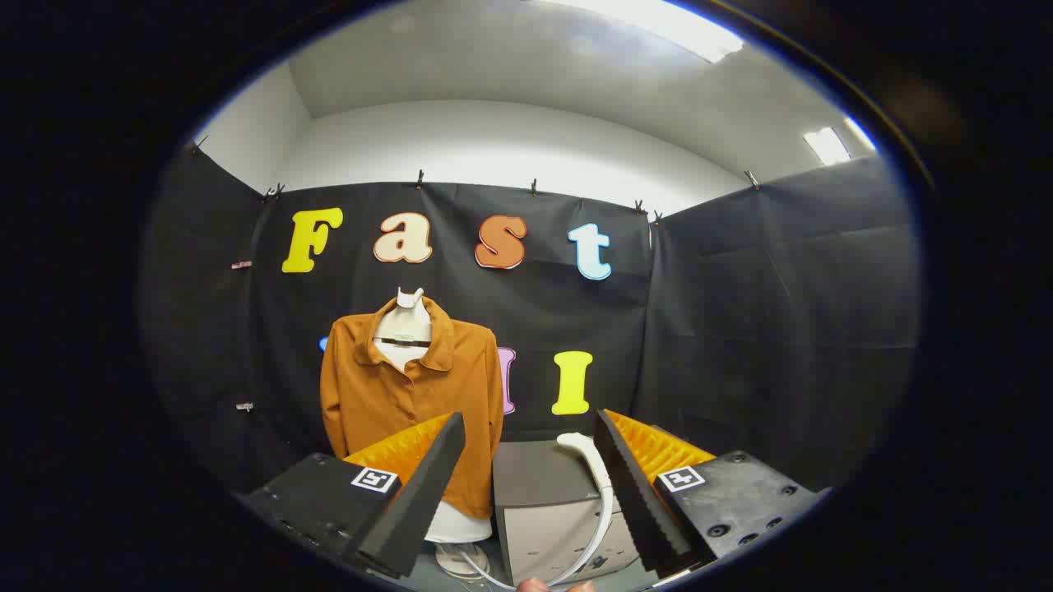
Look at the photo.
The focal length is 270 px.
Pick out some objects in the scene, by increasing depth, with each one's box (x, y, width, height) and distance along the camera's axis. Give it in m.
- orange shirt: [320, 297, 183, 223], 0.476 m
- yellow letter: [373, 212, 60, 51], 0.907 m
- orange letter: [475, 215, 51, 54], 0.992 m
- black curtain: [248, 183, 403, 271], 1.018 m
- yellow letter: [552, 351, 41, 64], 1.038 m
- blue letter: [568, 224, 44, 56], 1.080 m

